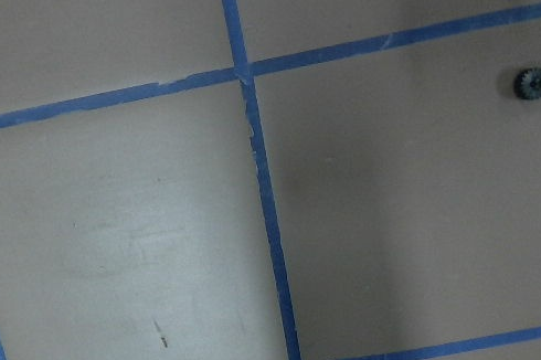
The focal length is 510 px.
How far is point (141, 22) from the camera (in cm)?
36.9
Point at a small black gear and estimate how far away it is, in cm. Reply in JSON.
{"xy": [532, 81], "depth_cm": 36.3}
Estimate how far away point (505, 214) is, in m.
0.390
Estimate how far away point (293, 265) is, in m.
0.404
